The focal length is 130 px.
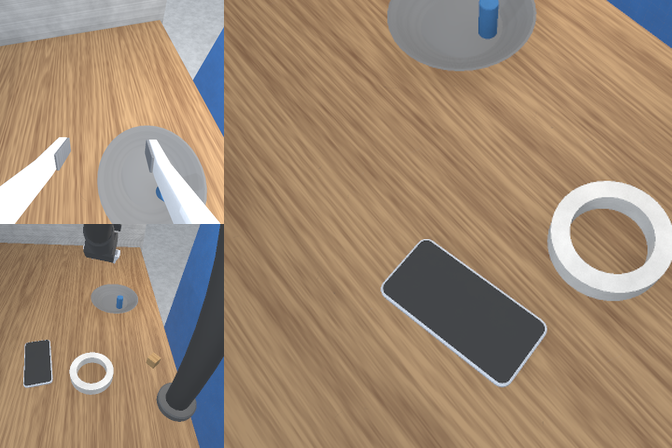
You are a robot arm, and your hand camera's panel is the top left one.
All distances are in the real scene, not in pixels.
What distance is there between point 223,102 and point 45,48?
0.734 m

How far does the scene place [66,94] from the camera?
1.103ft

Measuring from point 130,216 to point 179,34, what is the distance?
65.65 inches

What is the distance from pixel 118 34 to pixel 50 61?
0.224 meters

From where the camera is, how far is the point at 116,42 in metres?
0.406

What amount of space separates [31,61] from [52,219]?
39.6 centimetres

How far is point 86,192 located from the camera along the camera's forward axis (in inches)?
9.00

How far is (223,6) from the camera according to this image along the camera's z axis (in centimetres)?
148.9

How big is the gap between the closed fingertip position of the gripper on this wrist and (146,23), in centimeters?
47.6

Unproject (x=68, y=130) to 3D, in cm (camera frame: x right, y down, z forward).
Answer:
(-8.9, 3.9, 28.8)

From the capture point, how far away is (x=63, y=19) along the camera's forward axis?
41.2 cm

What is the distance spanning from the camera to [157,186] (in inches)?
8.35

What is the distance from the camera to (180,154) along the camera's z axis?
220mm

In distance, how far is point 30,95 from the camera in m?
0.349

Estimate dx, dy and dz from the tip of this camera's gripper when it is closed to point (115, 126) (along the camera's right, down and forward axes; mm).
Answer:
(10, 4, 172)

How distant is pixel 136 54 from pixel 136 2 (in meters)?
0.162

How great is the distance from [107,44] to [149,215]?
1.393 ft

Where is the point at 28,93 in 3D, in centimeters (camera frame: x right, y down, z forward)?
(-20.7, -4.6, 35.3)

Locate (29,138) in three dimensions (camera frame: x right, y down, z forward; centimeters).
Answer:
(-17.0, 5.5, 29.3)

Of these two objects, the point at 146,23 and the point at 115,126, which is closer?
the point at 115,126

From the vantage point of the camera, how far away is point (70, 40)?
43.7 cm
